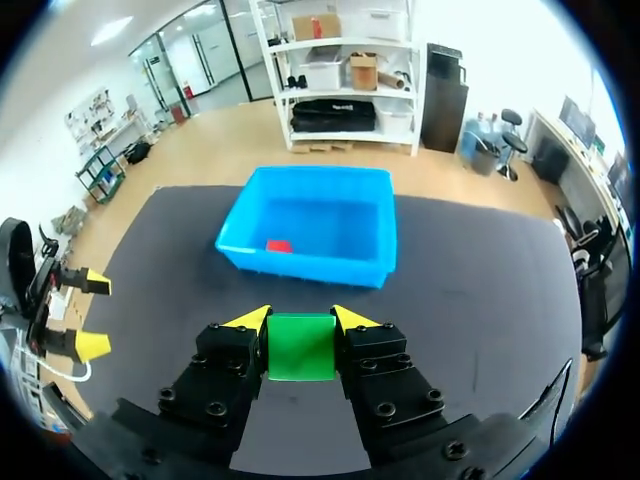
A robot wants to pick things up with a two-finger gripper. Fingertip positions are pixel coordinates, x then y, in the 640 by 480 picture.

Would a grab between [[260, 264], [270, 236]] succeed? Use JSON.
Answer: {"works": false, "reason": "off_balance"}

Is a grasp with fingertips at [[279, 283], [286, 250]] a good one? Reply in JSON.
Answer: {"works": true}

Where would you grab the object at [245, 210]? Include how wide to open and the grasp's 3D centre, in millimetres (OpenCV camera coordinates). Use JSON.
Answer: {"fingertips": [[288, 284], [297, 251]], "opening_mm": 46, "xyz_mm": [-20, 42, 262]}

